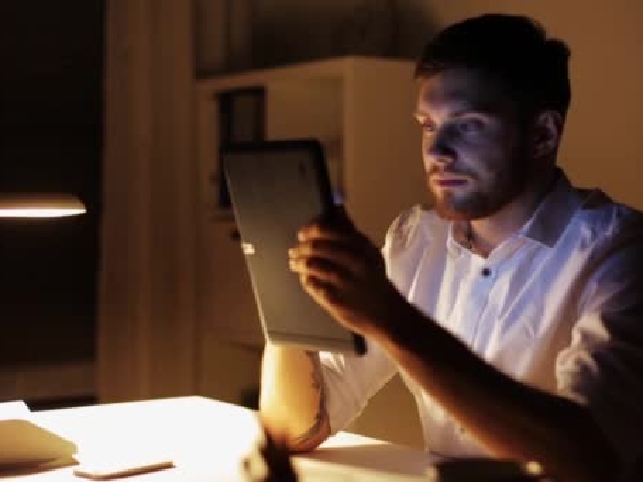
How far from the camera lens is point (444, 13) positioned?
3.22 metres

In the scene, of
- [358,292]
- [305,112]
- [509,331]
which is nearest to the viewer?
[358,292]

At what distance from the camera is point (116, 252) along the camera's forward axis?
3.54m

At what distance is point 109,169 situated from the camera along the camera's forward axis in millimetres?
3547

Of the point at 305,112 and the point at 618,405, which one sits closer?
the point at 618,405

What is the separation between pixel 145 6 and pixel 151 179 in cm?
53

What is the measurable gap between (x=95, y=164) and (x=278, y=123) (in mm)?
724

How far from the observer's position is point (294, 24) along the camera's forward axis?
12.3ft

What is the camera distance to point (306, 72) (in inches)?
125

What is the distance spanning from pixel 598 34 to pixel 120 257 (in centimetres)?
159

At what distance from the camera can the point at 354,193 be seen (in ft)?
10.0

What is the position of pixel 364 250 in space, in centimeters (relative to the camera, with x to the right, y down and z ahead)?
(5, 1, 133)

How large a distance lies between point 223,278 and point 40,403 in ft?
2.25

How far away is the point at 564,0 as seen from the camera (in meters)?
2.87

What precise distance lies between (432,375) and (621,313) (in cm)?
30

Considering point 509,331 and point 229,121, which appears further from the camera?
point 229,121

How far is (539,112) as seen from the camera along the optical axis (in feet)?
5.74

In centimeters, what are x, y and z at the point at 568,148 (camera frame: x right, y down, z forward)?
(62, -23, 288)

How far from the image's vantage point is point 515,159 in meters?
1.73

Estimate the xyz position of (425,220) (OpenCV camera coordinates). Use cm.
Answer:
(18, -4, 198)

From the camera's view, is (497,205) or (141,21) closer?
(497,205)

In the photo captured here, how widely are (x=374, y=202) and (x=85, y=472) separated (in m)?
1.62

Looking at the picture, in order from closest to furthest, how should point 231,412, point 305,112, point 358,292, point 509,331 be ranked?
point 358,292, point 509,331, point 231,412, point 305,112
